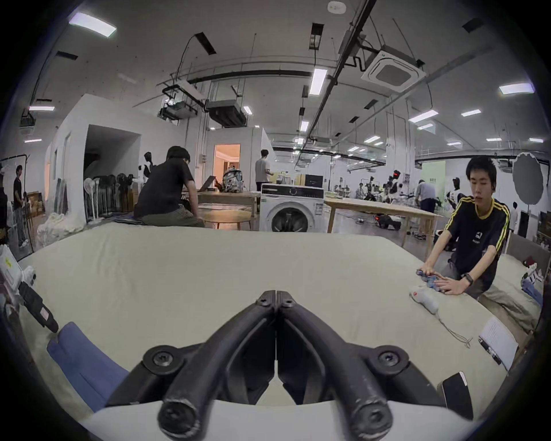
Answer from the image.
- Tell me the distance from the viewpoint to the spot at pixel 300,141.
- 7817 mm
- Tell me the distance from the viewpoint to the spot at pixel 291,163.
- 7934 mm
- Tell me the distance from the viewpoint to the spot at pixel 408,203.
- 3440 mm
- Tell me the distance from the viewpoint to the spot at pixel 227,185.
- 1703 mm
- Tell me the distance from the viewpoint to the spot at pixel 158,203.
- 951 mm
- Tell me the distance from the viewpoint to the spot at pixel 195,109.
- 4726 mm
